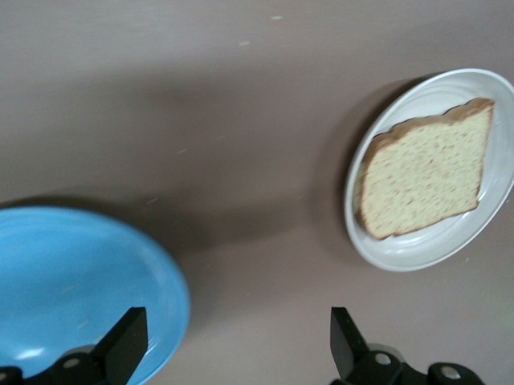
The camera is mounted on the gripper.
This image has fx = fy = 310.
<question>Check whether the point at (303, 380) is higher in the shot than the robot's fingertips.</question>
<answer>no</answer>
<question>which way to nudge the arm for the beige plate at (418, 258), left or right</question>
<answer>right</answer>
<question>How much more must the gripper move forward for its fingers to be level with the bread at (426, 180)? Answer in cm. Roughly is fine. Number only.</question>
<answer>14</answer>
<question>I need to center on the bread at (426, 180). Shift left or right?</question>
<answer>right</answer>
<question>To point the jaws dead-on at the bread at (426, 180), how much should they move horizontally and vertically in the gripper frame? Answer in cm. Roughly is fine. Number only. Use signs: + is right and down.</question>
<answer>(17, -6)</answer>
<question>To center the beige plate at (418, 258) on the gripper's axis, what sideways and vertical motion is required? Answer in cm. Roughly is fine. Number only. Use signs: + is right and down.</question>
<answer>(18, 2)</answer>
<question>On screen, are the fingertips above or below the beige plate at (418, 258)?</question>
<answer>below</answer>
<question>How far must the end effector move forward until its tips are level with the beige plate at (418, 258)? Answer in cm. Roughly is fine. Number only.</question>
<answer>17</answer>
